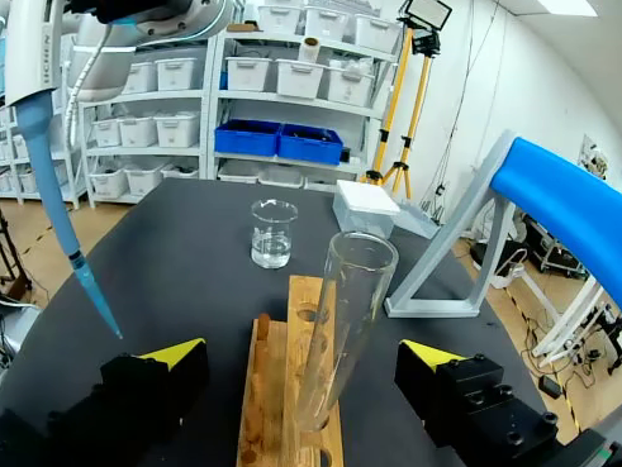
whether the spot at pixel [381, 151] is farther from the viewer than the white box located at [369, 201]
yes
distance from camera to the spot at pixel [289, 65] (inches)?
That's 53.3 in.
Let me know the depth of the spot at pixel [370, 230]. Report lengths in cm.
Around 50.4 cm.
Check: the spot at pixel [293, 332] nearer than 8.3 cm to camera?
no
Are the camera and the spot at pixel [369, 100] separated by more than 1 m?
yes
